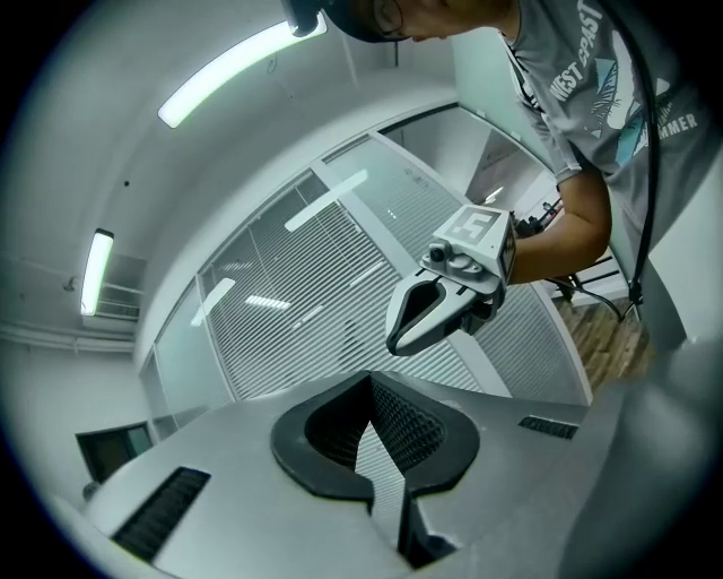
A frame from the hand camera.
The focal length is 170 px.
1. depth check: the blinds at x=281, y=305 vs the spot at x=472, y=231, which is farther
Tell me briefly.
I think the blinds at x=281, y=305.
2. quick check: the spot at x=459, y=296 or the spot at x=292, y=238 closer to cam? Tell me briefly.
The spot at x=459, y=296 is nearer the lens.
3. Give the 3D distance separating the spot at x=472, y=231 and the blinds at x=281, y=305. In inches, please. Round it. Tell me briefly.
Somewhere around 38 inches.
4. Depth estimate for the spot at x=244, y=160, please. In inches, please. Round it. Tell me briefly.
50 inches or so.
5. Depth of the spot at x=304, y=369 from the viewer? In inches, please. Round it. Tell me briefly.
About 33 inches from the camera.
